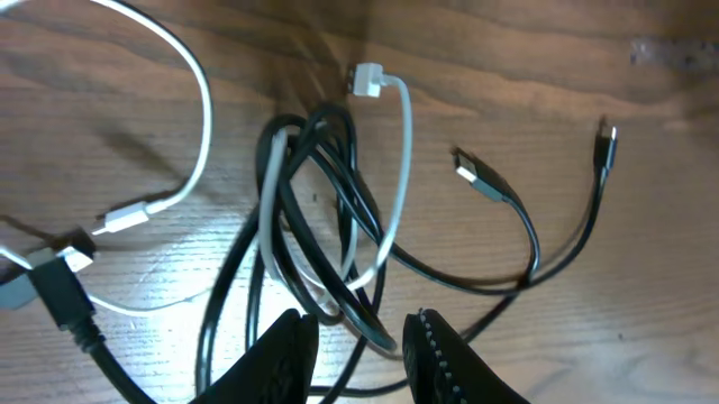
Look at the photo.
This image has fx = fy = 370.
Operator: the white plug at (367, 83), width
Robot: 14 millimeters.
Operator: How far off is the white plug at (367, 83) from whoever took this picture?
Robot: 173 millimeters.
